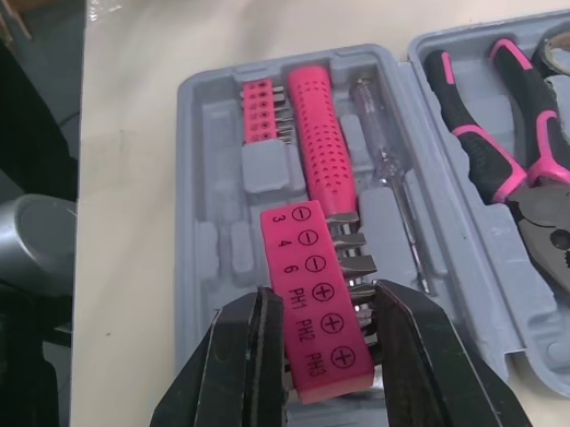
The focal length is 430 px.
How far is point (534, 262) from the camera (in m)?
0.181
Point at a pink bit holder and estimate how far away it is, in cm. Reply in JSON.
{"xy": [305, 253], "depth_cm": 10.1}
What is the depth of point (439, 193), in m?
0.192
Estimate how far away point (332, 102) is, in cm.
23.3
